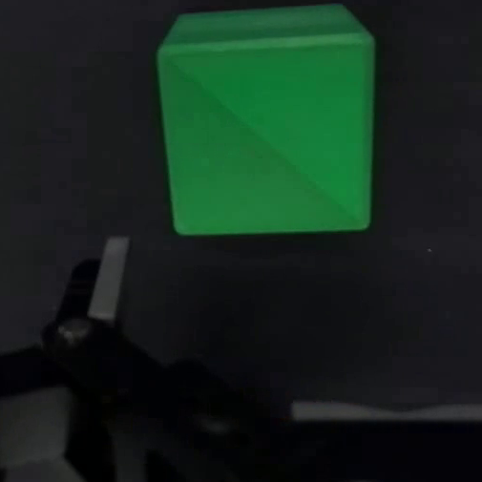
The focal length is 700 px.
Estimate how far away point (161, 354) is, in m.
0.27
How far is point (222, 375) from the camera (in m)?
0.27
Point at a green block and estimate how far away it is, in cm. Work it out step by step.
Pixel: (268, 134)
Endpoints: (162, 124), (373, 117)
Size in pixels = √((373 − 162)² + (124 − 117)²) = 211 px
Actual size ≈ 5.0 cm
Distance from the camera = focal length × actual size / size in pixels = 700 × 5.0 / 211 = 16.6 cm
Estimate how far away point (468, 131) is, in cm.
22.5
